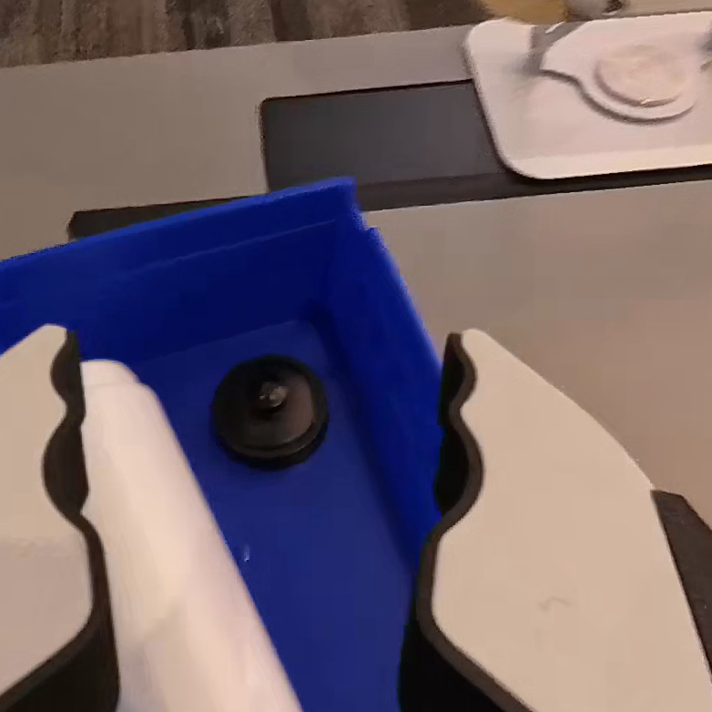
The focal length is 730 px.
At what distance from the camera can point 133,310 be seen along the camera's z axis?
39.6 cm

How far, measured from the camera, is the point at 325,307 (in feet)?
1.48

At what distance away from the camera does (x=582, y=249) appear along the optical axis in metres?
0.49

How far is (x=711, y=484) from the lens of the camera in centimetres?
41.5

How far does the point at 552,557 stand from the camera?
3.29 inches

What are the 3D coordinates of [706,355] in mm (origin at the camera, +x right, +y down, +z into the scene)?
(200, 1, 456)

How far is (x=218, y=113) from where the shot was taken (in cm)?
54.4

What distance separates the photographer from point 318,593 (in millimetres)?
369

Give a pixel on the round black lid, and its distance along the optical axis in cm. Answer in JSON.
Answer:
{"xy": [269, 411], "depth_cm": 39.2}

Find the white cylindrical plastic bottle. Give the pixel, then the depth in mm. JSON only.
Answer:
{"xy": [182, 572], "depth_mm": 307}

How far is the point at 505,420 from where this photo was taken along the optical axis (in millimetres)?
106

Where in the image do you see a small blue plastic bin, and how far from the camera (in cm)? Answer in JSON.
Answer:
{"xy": [192, 259], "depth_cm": 38.6}
